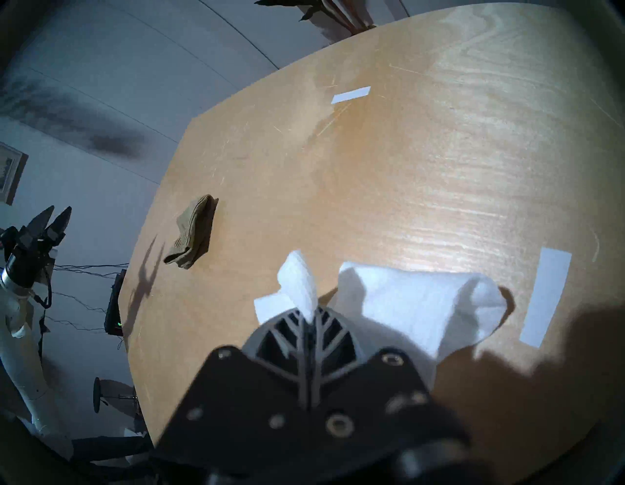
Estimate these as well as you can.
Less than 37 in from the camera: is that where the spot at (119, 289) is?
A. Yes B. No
B
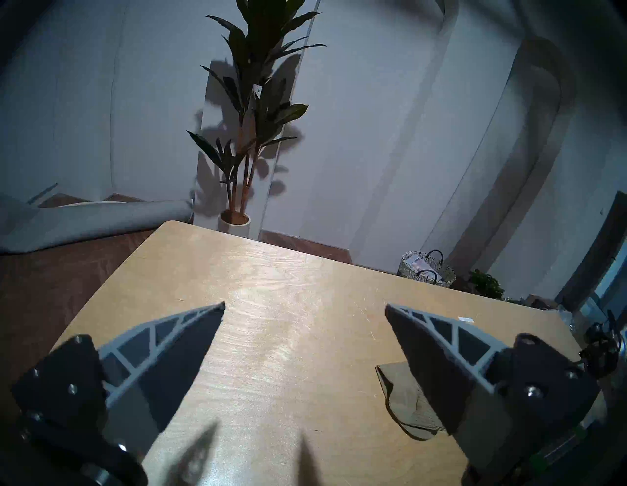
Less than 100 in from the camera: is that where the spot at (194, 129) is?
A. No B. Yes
B
